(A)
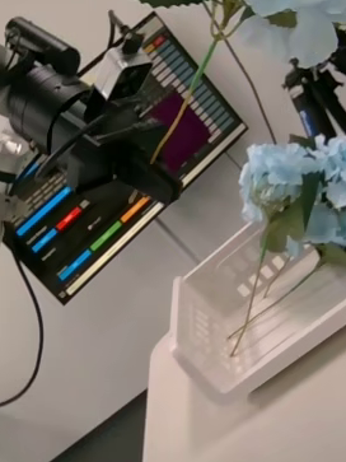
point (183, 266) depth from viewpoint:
2.60m
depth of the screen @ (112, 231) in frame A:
2.08m
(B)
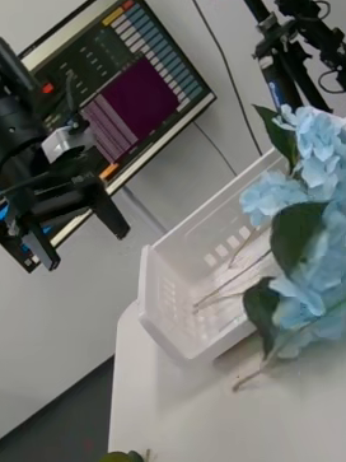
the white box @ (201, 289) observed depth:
0.85m
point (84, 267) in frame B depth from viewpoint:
2.63m
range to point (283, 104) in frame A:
2.39m
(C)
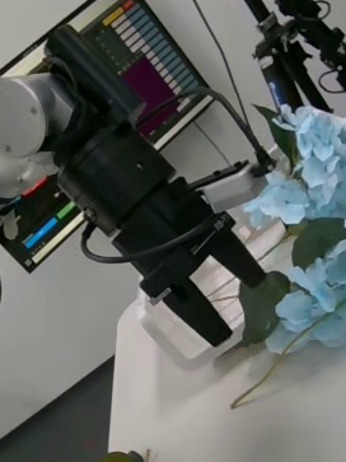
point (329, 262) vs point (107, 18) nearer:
point (329, 262)
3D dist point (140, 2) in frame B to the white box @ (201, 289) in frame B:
1.72m
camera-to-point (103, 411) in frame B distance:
2.46m
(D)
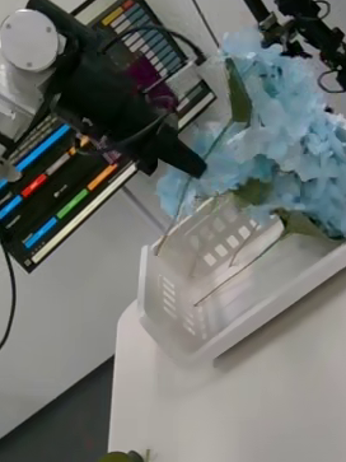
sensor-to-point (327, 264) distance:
0.60m
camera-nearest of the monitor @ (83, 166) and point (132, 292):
the monitor @ (83, 166)
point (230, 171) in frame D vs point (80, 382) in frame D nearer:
point (230, 171) in frame D
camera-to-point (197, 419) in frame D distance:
0.60m
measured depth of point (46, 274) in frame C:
2.63m
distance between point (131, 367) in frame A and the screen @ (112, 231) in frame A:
1.02m
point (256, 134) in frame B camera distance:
2.47m
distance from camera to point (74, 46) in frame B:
2.09m
